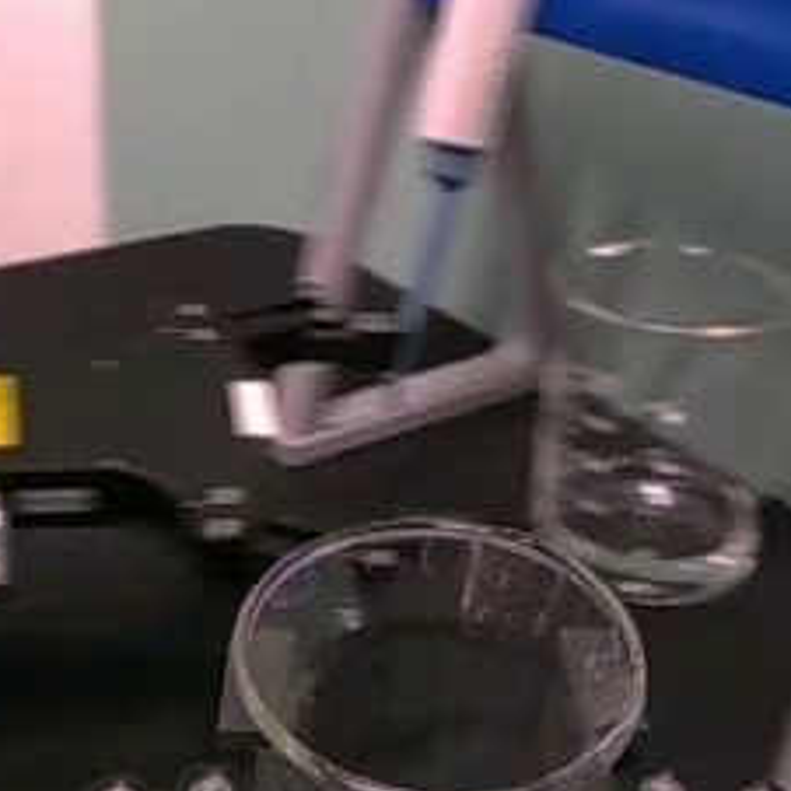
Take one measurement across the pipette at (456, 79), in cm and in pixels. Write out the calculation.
Actual size ≈ 3.3 cm
Edge pixels: (425, 72), (510, 93)
Size in pixels = √((510 - 425)² + (93 - 72)²) = 88 px
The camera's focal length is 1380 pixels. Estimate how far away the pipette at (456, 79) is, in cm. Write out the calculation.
Depth = focal length · actual size / size in pixels = 1380 · 3.3 / 88 = 51.8 cm
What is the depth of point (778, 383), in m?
0.592
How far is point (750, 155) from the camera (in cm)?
58.4
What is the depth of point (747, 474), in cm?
52.0
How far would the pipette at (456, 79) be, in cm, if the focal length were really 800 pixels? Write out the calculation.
Depth = focal length · actual size / size in pixels = 800 · 3.3 / 88 = 30.0 cm
